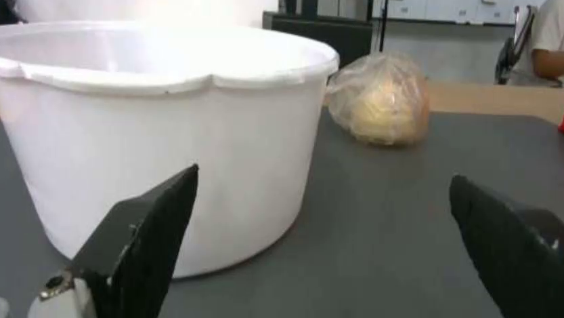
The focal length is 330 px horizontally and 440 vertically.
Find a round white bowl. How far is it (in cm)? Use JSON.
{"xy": [156, 131], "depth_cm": 15.1}
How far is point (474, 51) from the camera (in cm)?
300.0
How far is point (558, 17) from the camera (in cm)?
175.5
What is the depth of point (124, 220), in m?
0.089
